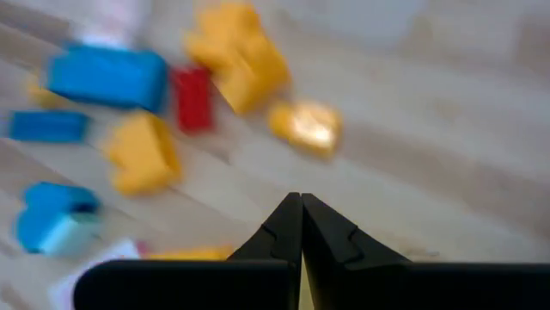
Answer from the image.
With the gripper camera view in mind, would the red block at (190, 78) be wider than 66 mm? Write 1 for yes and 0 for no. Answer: 0
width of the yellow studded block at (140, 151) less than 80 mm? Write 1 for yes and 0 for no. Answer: 1
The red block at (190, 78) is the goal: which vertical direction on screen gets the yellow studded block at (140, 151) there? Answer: Up
